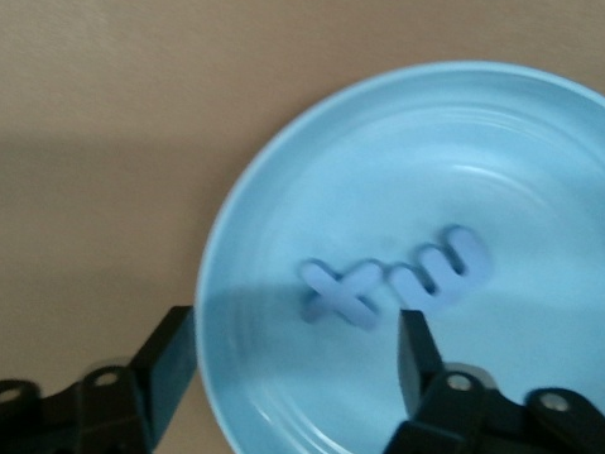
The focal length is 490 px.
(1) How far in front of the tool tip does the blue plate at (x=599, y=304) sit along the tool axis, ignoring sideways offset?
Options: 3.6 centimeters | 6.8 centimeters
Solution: 3.6 centimeters
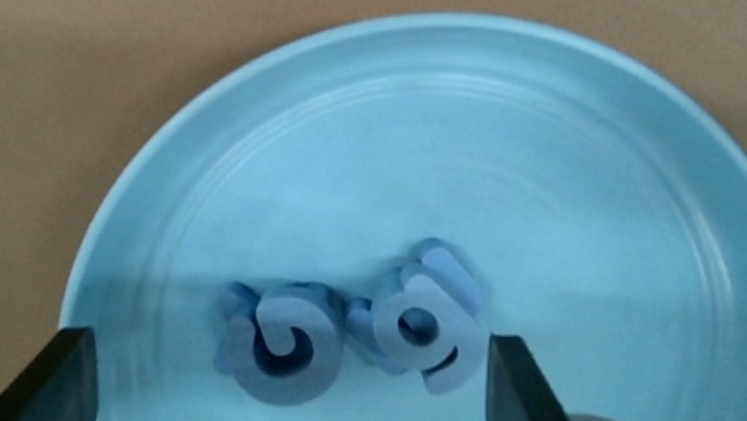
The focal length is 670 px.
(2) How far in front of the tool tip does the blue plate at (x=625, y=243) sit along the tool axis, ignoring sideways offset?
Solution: 2.5 centimeters
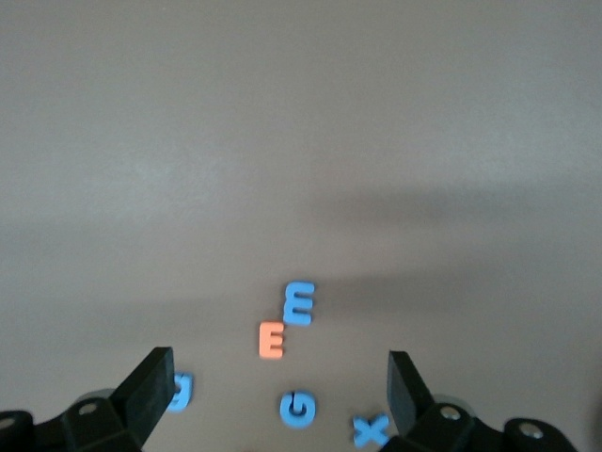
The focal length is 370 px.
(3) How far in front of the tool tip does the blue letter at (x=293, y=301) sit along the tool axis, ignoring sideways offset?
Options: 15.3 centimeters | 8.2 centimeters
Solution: 15.3 centimeters
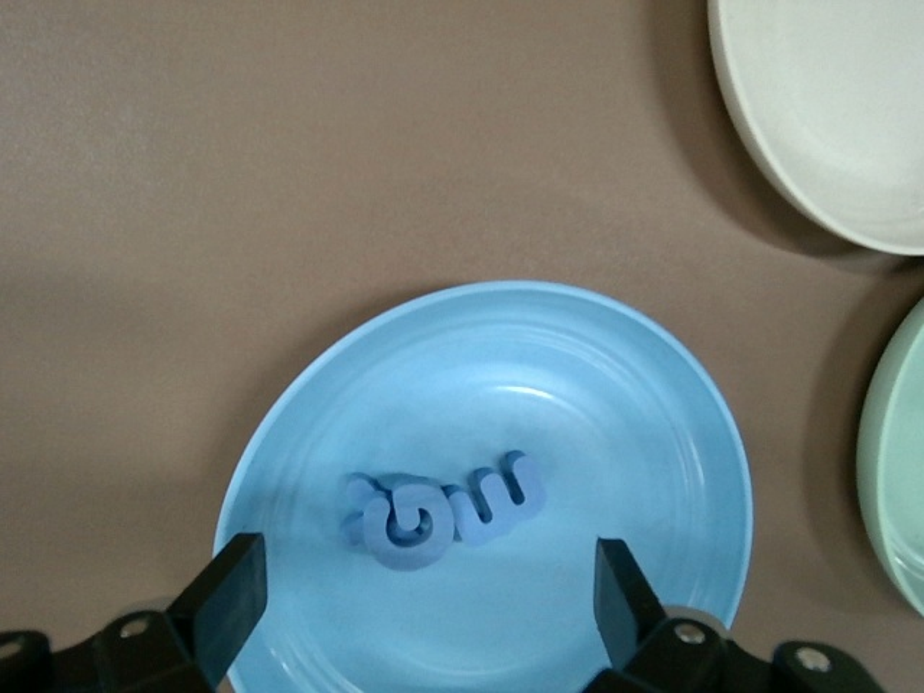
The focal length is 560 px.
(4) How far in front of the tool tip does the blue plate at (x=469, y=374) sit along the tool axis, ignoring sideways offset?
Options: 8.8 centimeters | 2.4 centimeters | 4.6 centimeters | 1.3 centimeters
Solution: 4.6 centimeters
